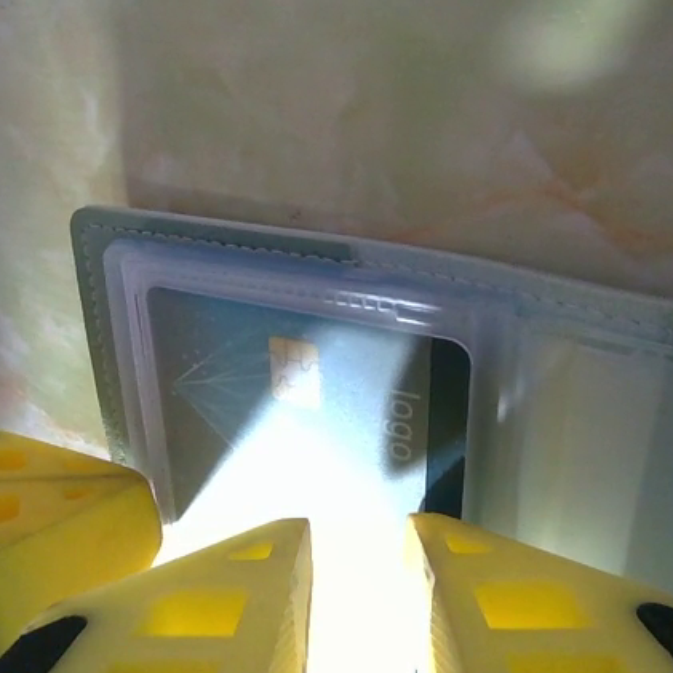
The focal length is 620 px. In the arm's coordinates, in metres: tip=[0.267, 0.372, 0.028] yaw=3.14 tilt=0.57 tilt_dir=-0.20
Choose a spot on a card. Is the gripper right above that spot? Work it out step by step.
Card: at (314, 397)
Where the gripper would land: (377, 527)
Gap right in the picture ≈ -0.009 m
Gap up in the picture ≈ 0.021 m
Picture right, in the arm's axes = (cos(yaw), sin(yaw)) = (cos(3.14), sin(3.14)) = (-1.000, 0.002)
Picture up, in the arm's axes = (-sin(yaw), cos(yaw)) = (-0.002, -1.000)
Move = gap right * picture right + gap up * picture up = -0.009 * (-1.000, 0.002) + 0.021 * (-0.002, -1.000) = (0.009, -0.021) m
Target = tip + move = (0.267, 0.372) + (0.009, -0.021) = (0.276, 0.351) m
Distance to move = sqrt(0.009^2 + (-0.021)^2) = 0.023 m
Lined up (within 0.02 m)? 0.023 >= 0.02, so no
